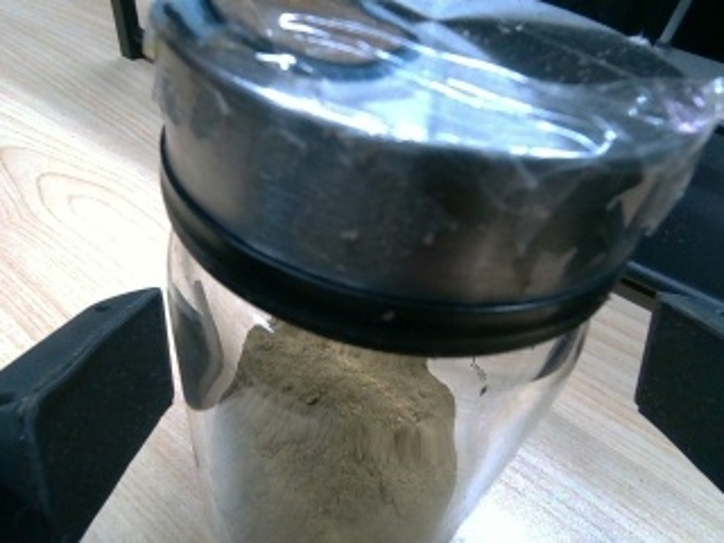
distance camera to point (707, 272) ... 21.3 centimetres
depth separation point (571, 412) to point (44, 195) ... 5.4 centimetres
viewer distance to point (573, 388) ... 17.7 centimetres
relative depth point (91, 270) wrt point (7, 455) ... 14.0 centimetres
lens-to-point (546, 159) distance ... 3.9 centimetres
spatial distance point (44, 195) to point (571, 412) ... 24.0 centimetres
